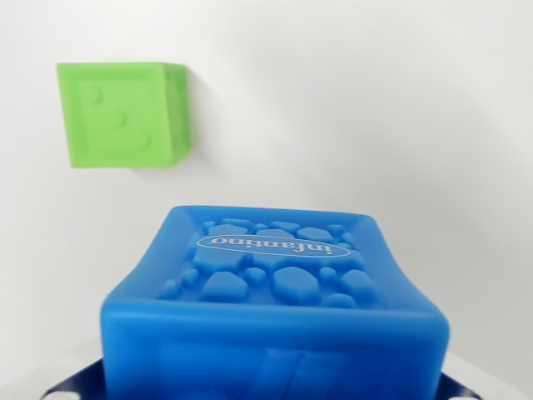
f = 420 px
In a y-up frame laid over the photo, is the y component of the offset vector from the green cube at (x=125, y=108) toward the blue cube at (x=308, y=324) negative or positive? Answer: negative
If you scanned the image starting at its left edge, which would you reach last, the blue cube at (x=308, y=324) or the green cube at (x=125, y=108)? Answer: the blue cube
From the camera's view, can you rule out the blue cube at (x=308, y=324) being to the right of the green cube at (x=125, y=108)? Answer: no
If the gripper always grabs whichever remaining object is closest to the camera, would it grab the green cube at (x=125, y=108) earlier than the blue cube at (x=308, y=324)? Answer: no
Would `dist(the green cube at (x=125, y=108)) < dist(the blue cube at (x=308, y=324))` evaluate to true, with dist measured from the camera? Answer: no
